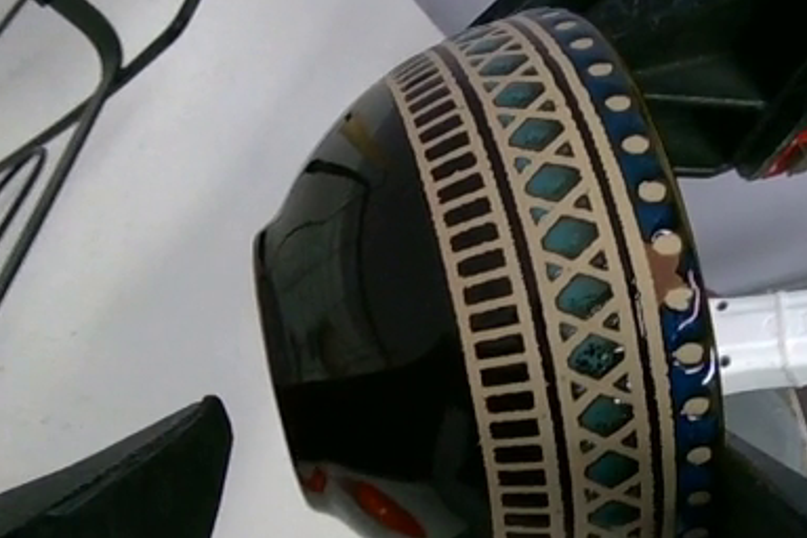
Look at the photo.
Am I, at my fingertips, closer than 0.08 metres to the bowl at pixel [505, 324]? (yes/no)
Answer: yes
